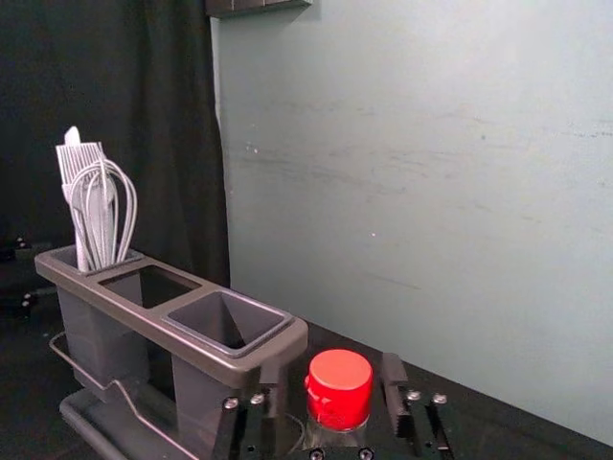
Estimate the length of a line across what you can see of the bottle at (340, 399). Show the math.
Real span ≈ 2.8 cm
Opposite edges: (308, 398), (369, 400)
Span in pixels = √((369 − 308)² + (400 − 398)²) = 61 px
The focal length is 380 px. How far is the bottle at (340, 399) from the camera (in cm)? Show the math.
Depth = focal length × real span ÷ span in pixels = 380 × 2.8 ÷ 61 = 17.4 cm
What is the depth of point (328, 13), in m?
0.71
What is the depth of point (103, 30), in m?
0.76
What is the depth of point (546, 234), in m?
0.59
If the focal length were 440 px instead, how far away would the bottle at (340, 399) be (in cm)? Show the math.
Depth = focal length × real span ÷ span in pixels = 440 × 2.8 ÷ 61 = 20.2 cm
